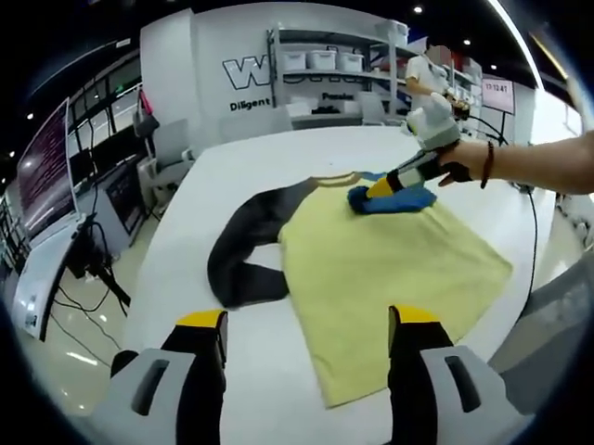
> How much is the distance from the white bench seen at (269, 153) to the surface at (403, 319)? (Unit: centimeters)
71.3 cm
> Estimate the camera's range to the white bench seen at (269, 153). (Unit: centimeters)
70.2 cm
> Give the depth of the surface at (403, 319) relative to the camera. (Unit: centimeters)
8.3 cm
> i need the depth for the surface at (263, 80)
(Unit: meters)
2.077 m
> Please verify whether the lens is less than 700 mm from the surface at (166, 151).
no
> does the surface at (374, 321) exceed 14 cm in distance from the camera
yes
